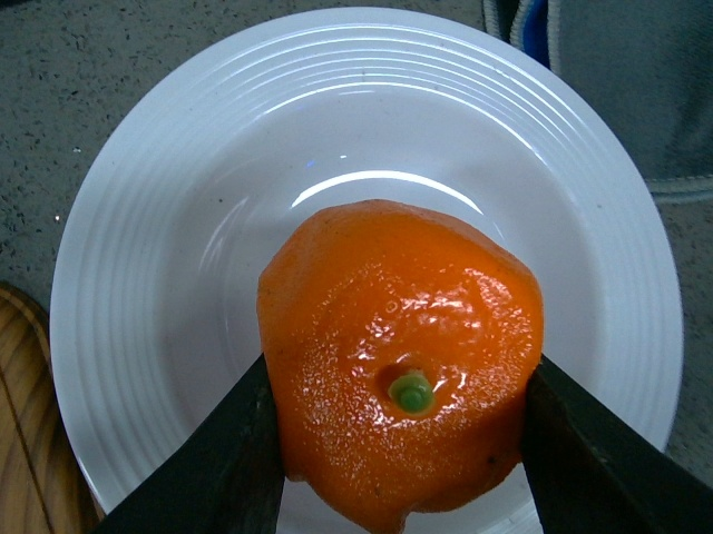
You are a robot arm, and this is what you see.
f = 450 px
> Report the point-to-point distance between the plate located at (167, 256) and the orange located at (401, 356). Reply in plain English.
Roughly 4.0 in.
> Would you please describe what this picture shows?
Dark gripper fingers hold a shiny orange object with a green stem-like spot over a round white plate with a ridged rim, with a speckled grey surface, some wood-grained material and grey-blue fabric around it.
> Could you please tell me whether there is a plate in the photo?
Yes, there is.
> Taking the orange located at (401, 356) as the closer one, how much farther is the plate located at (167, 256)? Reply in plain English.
2.7 in, approximately.
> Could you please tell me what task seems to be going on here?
Picking or placing an item
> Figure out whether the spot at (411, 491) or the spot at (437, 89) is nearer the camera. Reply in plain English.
The spot at (411, 491), by the look of it.
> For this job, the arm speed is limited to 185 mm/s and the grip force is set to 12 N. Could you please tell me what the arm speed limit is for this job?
The arm speed limit is 185 mm/s.
